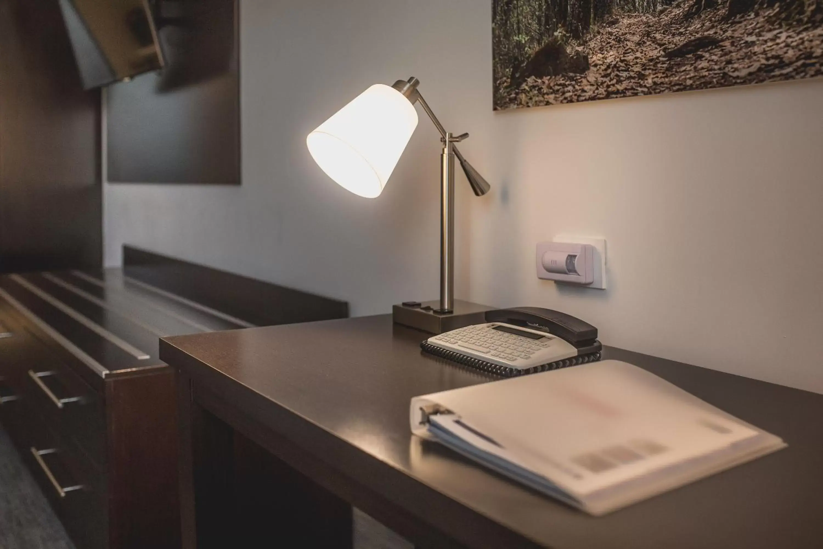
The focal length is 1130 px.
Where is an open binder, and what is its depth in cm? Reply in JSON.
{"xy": [592, 433], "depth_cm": 128.0}
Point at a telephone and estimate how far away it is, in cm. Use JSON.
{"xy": [519, 341], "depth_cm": 164.1}
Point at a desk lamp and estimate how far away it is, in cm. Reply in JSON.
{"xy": [370, 168], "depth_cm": 177.0}
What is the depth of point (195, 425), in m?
1.737
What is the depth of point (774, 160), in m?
1.565
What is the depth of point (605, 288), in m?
1.804
